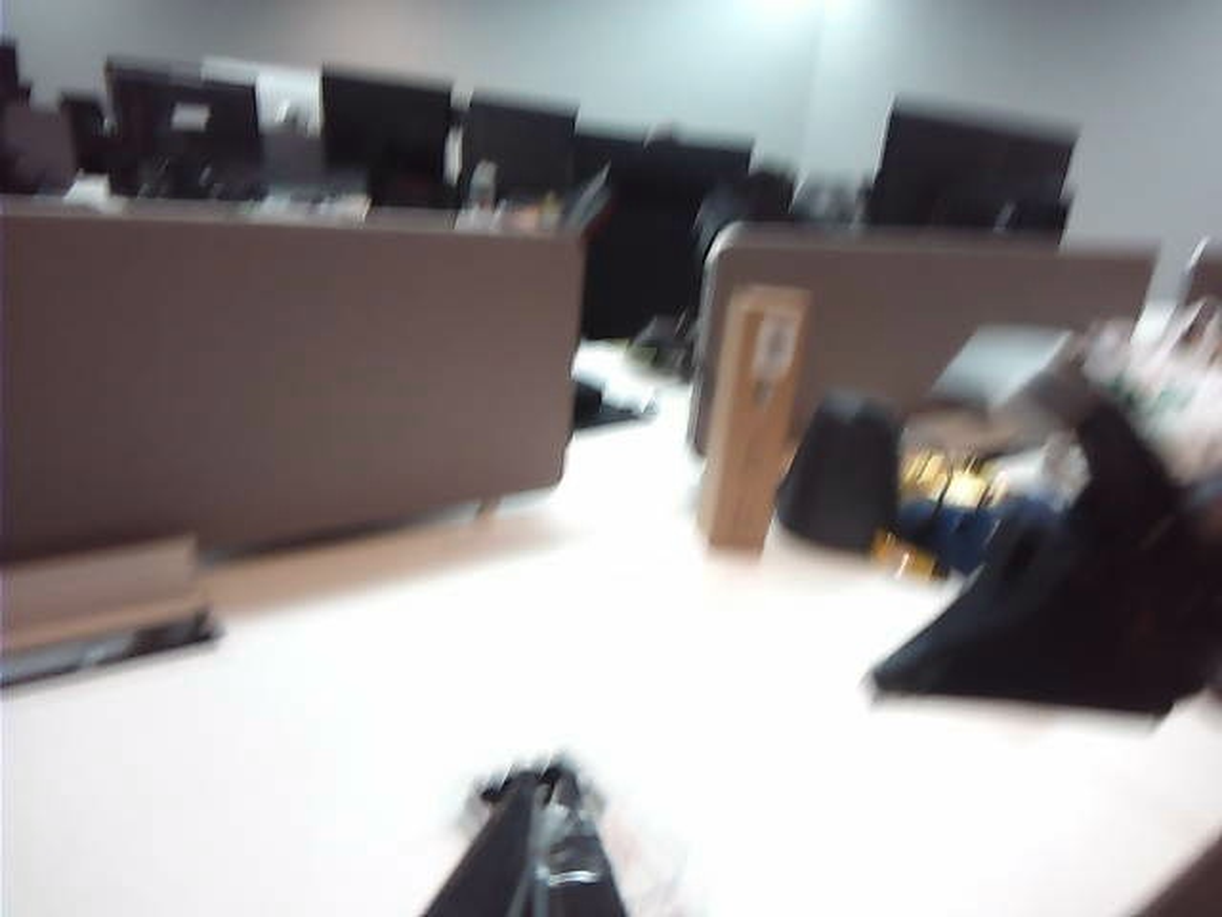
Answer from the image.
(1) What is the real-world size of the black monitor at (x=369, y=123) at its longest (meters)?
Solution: 0.580 m
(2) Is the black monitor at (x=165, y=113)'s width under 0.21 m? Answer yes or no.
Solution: no
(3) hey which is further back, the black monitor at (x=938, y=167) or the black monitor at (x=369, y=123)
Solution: the black monitor at (x=369, y=123)
